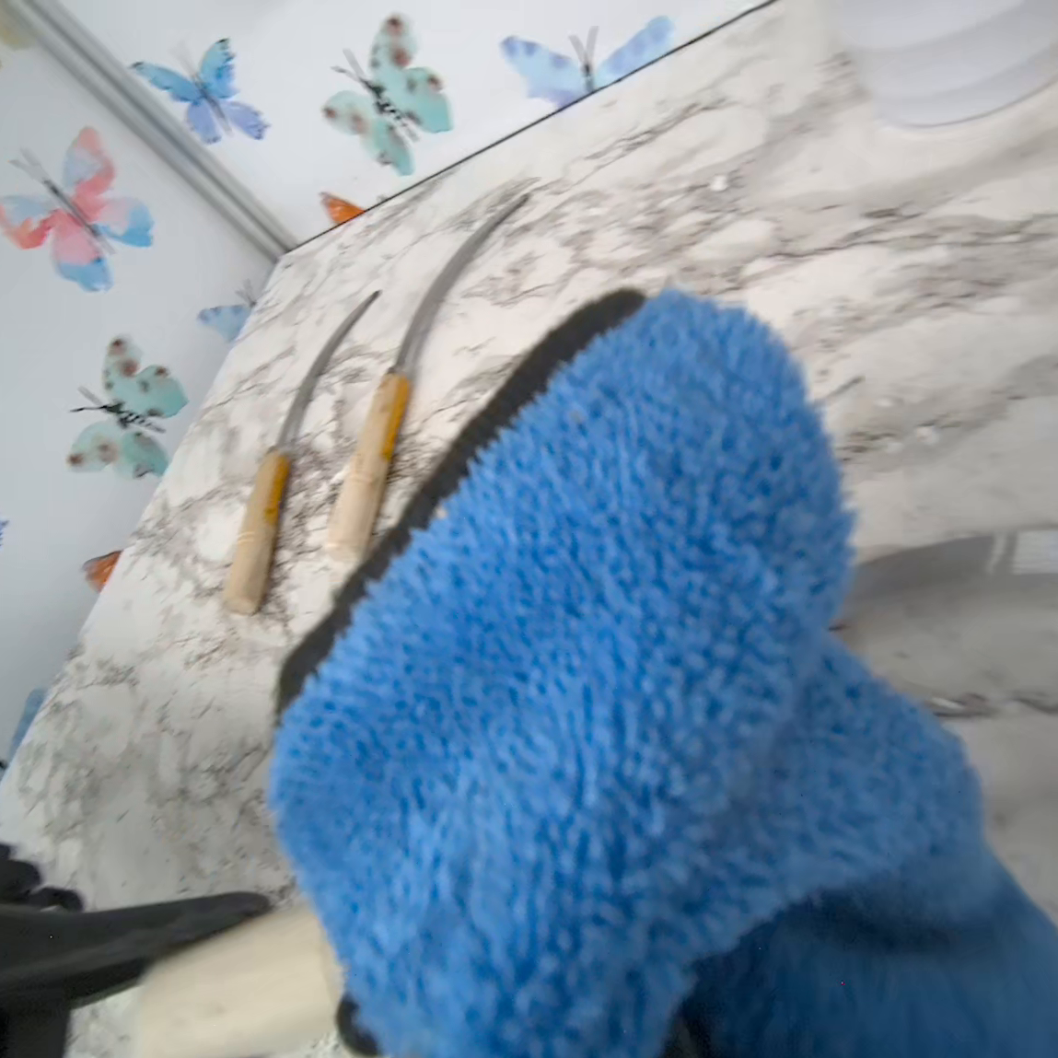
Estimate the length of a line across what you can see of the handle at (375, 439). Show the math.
True size: about 12.6 cm
Edges: (342, 559), (394, 374)
Apparent size = sqrt((394 - 342)^2 + (559 - 374)^2) = 192 px
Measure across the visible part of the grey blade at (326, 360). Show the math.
True size: about 14.5 cm
Edges: (276, 449), (360, 302)
Apparent size = sqrt((360 - 276)^2 + (449 - 302)^2) = 169 px
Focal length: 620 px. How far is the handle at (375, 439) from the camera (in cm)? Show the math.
Depth = focal length * true size / apparent size = 620 * 12.6 / 192 = 40.7 cm
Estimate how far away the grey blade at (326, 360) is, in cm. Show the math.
Depth = focal length * true size / apparent size = 620 * 14.5 / 169 = 53.2 cm
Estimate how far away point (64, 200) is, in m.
0.64
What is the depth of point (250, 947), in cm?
11.8
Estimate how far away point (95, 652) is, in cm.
56.6
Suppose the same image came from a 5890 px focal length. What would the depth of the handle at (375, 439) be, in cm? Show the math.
Depth = focal length * true size / apparent size = 5890 * 12.6 / 192 = 386.5 cm
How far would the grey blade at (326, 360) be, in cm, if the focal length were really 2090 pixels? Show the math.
Depth = focal length * true size / apparent size = 2090 * 14.5 / 169 = 179.3 cm
